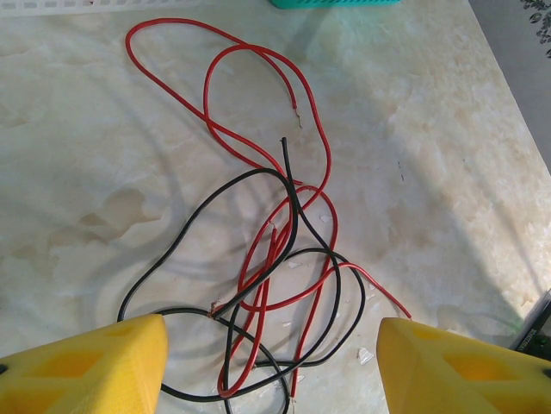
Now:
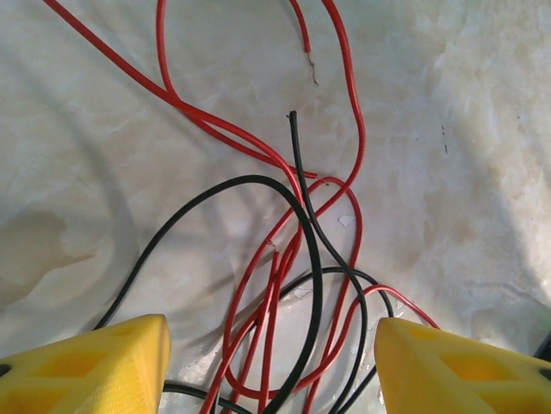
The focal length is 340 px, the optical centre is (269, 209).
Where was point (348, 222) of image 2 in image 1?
[327, 220]
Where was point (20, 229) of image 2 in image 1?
[120, 197]
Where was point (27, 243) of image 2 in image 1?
[123, 206]
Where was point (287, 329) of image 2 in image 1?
[283, 288]
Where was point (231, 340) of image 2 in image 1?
[243, 287]
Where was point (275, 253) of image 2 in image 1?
[274, 229]
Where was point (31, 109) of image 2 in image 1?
[132, 132]
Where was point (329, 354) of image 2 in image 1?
[315, 313]
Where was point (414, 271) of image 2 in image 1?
[382, 263]
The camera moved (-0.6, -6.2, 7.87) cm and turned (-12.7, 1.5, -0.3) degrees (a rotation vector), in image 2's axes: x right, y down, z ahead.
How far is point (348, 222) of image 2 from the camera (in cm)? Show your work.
Same point in image 1: (327, 220)
Lens distortion: small
Without the rotation = (327, 220) rotated by (12.7, -1.5, 0.3) degrees = (319, 144)
Shift in y = 144 - 222 = -78 px
Pixels from centre = 144 - 209 = -65 px
Depth = (focal length × move down - pixels from centre × move ahead) / shift = (340 × (-6.2) - (-65) × 7.87) / (-78) = (-2108 - (-511.55)) / (-78) = -1596.45 / (-78) = 20.5 cm
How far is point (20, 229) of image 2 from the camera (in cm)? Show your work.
Same point in image 1: (120, 197)
Lens distortion: small
Without the rotation = (120, 197) rotated by (12.7, -1.5, 0.3) degrees = (104, 118)
Shift in y = 118 - 229 = -111 px
Pixels from centre = 118 - 209 = -91 px
Depth = (focal length × move down - pixels from centre × move ahead) / shift = (340 × (-6.2) - (-91) × 7.87) / (-111) = (-2108 - (-716.17)) / (-111) = -1391.83 / (-111) = 12.5 cm
